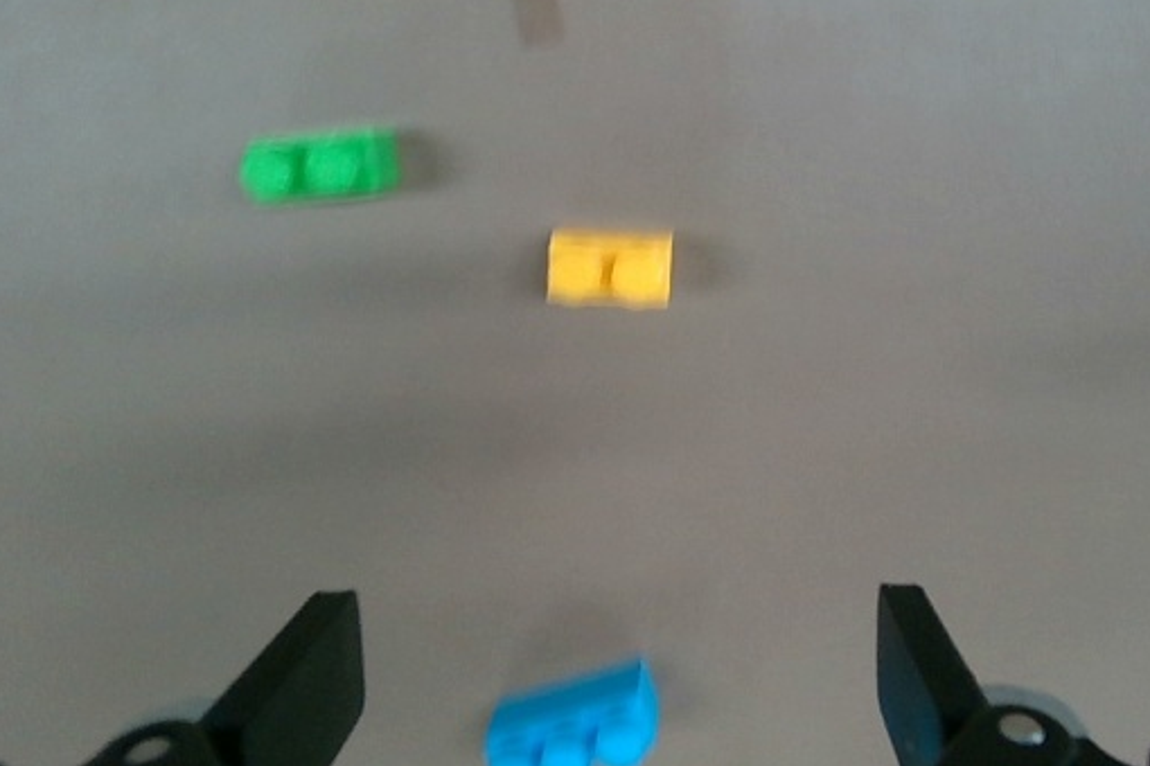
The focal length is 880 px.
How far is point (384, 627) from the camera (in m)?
0.526
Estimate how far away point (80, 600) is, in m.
0.521
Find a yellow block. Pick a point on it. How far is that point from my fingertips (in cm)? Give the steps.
Where the fingertips would meet: pixel (624, 603), depth: about 16.4 cm
Yellow block: pixel (618, 269), depth: about 44.6 cm
Ahead = object depth - fingertip depth = 44.6 - 16.4 = 28.2 cm
Right of the fingertips: about -2.0 cm
Down from the fingertips: about -6.4 cm
Distance = sqrt(ahead^2 + right^2 + down^2) = sqrt(28.2^2 + (-2.0)^2 + (-6.4)^2) = 29.0 cm
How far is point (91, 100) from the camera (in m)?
0.462
